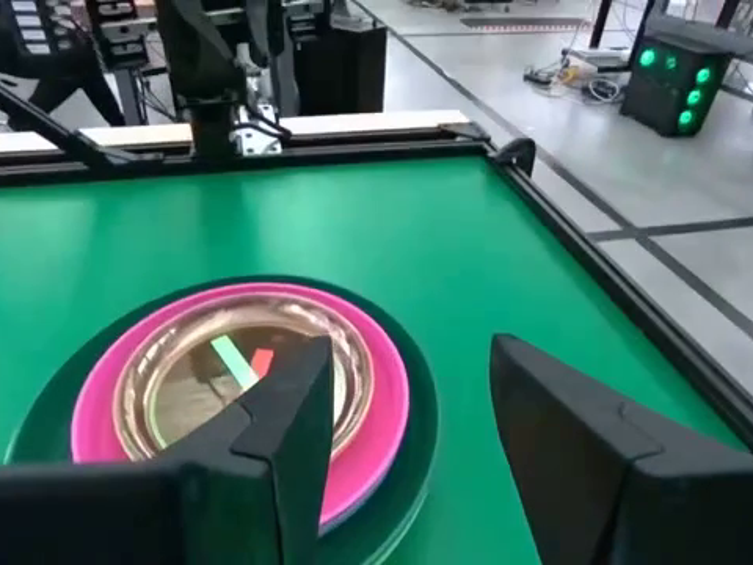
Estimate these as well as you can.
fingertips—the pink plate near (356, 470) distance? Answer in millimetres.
170
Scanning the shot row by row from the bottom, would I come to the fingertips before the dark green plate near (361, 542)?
no
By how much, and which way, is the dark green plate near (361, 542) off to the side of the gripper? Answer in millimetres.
10 to the left
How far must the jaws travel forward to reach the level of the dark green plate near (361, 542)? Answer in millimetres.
85
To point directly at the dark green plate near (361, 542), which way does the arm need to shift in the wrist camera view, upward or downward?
down
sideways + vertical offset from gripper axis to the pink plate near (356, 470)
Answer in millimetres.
12 to the left, then 125 down
